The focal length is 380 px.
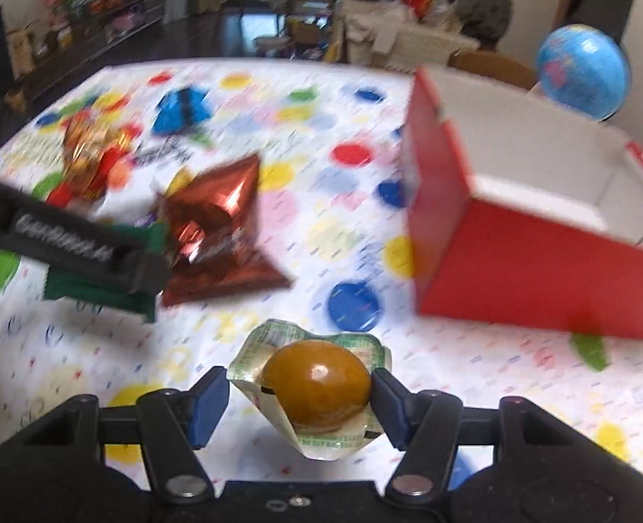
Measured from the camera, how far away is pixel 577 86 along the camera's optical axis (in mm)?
374

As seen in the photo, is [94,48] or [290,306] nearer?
[290,306]

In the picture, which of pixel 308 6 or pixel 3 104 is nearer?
pixel 3 104

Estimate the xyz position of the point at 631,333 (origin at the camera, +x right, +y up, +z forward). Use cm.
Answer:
(28.4, -5.9, 26.1)

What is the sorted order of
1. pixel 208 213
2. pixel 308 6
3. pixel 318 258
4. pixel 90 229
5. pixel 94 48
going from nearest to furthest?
pixel 90 229 < pixel 208 213 < pixel 318 258 < pixel 94 48 < pixel 308 6

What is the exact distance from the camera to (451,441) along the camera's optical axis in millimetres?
70

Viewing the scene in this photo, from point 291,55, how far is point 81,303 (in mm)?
2808

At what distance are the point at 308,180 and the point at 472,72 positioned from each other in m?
0.726

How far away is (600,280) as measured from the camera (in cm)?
21.3

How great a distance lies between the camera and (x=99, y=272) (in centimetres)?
10.8

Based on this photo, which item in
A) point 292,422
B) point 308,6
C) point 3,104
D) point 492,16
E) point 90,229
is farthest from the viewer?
point 308,6

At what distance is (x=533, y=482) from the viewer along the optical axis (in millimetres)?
51

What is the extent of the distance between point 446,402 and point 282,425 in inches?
2.65

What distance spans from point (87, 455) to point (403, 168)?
0.355 meters

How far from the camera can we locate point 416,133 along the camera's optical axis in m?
0.318

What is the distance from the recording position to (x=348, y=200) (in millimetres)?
339

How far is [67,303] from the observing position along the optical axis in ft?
0.770

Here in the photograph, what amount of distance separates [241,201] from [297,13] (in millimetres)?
4619

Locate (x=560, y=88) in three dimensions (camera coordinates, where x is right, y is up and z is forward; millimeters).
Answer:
(317, 232, 399)

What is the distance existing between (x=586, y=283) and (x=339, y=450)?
20.3cm

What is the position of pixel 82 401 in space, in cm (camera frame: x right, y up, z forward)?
(-5.8, -3.4, 7.6)

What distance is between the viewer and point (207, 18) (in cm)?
373.2

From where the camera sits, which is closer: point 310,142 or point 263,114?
point 310,142
